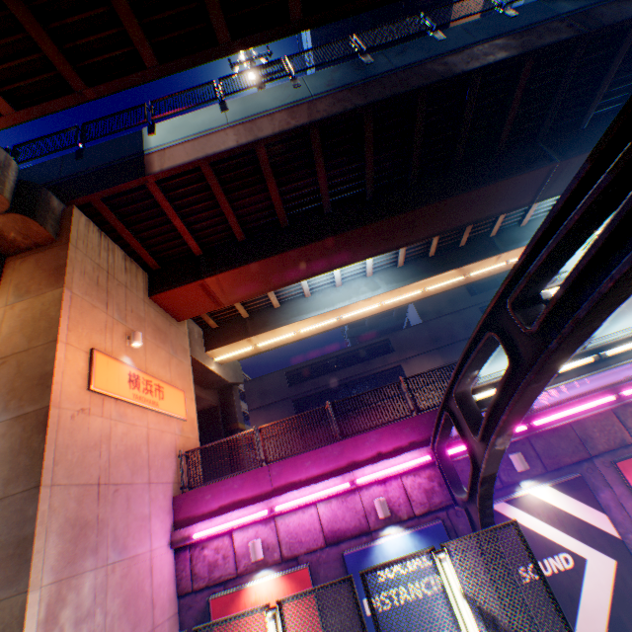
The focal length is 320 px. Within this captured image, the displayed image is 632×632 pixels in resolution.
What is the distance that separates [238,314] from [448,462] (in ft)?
41.6

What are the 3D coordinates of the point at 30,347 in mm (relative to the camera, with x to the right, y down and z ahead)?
(-6435, 700, 7113)

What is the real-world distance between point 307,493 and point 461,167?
42.2 ft

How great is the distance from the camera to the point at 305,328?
57.3 ft

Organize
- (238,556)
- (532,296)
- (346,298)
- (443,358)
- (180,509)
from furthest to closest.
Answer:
(443,358) > (346,298) > (180,509) > (238,556) > (532,296)

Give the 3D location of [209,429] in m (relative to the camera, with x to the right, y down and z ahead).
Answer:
(-6.41, 6.83, 19.09)

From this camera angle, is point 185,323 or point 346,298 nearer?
point 185,323

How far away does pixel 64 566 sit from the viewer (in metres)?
5.60

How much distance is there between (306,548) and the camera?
8.17 m

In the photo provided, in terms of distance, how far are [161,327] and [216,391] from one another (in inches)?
368

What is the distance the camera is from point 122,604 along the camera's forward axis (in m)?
6.49

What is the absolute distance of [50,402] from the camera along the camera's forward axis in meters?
6.41

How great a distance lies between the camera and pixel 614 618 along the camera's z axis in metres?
6.75

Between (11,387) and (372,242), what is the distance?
37.9 ft

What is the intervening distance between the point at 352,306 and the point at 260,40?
11623 millimetres

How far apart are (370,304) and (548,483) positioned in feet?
35.8

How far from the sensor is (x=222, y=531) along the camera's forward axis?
8.62 metres

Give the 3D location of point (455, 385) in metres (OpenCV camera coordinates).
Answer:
(2.20, 1.10, 4.97)

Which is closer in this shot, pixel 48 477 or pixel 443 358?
pixel 48 477

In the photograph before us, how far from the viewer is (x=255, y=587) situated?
7.88 m

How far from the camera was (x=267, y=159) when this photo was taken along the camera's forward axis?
1004 cm

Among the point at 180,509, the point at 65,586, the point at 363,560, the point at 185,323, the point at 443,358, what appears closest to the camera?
the point at 65,586

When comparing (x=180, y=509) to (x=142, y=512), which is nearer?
(x=142, y=512)
